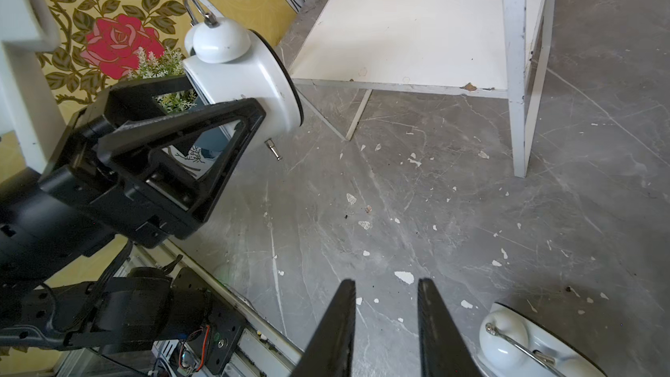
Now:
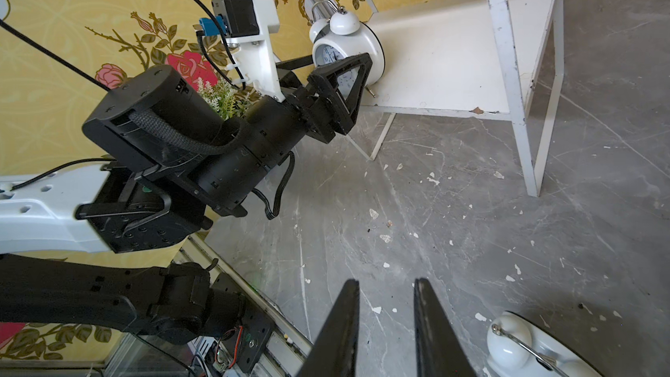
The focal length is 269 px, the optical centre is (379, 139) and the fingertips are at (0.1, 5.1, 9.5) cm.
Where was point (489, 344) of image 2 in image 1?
[481, 339]
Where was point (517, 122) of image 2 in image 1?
[514, 101]
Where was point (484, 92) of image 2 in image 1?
[477, 65]
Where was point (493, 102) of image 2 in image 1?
[488, 77]
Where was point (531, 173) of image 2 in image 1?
[521, 153]
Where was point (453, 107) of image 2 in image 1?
[441, 83]
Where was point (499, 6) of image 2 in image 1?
out of view
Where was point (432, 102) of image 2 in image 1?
[416, 77]
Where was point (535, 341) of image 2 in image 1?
[530, 338]
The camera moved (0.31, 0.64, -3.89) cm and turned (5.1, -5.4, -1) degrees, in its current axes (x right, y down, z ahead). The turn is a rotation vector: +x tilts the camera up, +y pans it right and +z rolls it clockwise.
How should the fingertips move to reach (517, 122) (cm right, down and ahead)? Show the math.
Same point in image 1: (514, 101)
Lens distortion: small
Corrected for the turn = (514, 101) rotated by (-5.1, 5.4, 1) degrees = (547, 126)
Parallax in x = 547 - 517 = 30 px
Pixels from centre = 547 - 379 = 168 px
Depth = (focal length * move right - pixels from centre * move ahead) / parallax = (269 * 0.31 - 168 * (-3.89)) / 30 = (83.39 - (-653.52)) / 30 = 736.91 / 30 = 24.6 cm
Right of the camera ~ 12.5 cm
Down from the camera ~ -1.4 cm
Offset = (right, down, depth) - fingertips = (12.5, -1.4, 24.6) - (0.1, 5.1, 9.5) = (12.4, -6.5, 15.1) cm
Between the fingers? no
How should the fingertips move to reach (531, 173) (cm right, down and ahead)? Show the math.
Same point in image 1: (521, 153)
Lens distortion: small
Corrected for the turn = (521, 153) rotated by (-5.1, 5.4, 1) degrees = (556, 182)
Parallax in x = 556 - 531 = 25 px
Pixels from centre = 556 - 379 = 177 px
Depth = (focal length * move right - pixels from centre * move ahead) / parallax = (269 * 0.31 - 177 * (-3.89)) / 25 = (83.39 - (-688.53)) / 25 = 771.92 / 25 = 30.9 cm
Right of the camera ~ 17.3 cm
Down from the camera ~ 3.7 cm
Offset = (right, down, depth) - fingertips = (17.3, 3.7, 30.9) - (0.1, 5.1, 9.5) = (17.2, -1.4, 21.4) cm
Between the fingers? no
